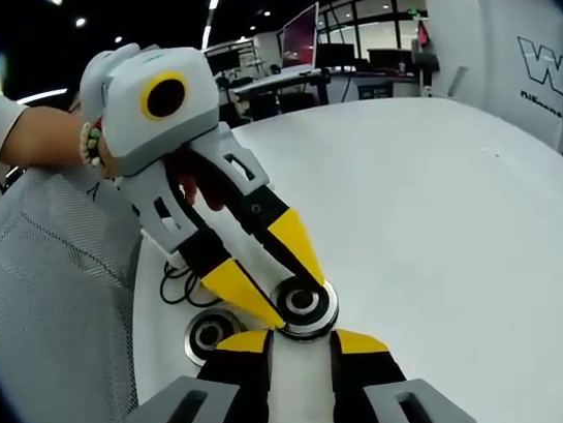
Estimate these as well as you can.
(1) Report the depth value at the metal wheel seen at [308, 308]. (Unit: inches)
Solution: 4.5 inches.
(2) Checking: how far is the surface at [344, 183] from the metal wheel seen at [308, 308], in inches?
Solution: 6.7 inches.
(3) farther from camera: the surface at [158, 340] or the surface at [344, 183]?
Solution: The surface at [344, 183].
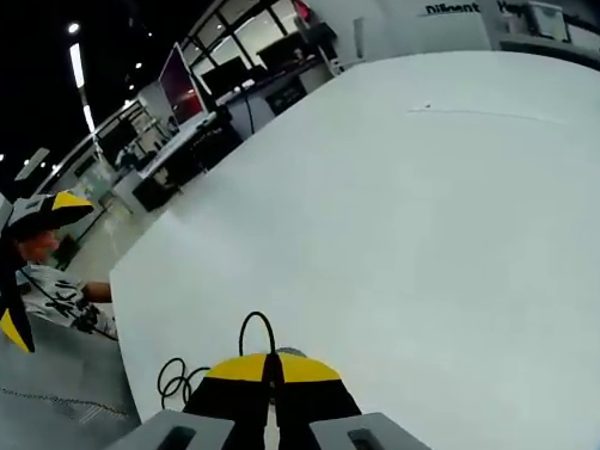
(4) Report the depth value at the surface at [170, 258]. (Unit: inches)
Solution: 14.5 inches.
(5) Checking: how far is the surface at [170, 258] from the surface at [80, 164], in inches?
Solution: 223.5 inches.
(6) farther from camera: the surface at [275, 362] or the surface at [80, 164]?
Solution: The surface at [80, 164].
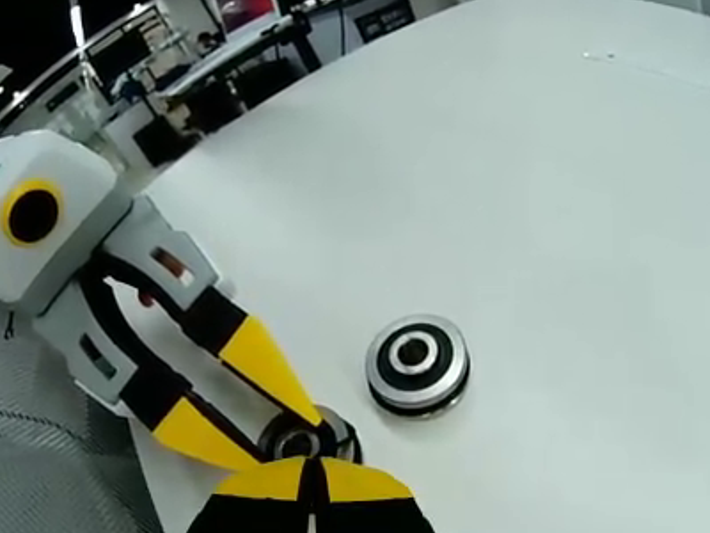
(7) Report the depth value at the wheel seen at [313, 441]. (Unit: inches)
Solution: 5.2 inches.
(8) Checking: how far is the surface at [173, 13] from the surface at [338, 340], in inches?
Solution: 232.2 inches.
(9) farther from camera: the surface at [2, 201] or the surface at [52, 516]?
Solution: The surface at [52, 516].
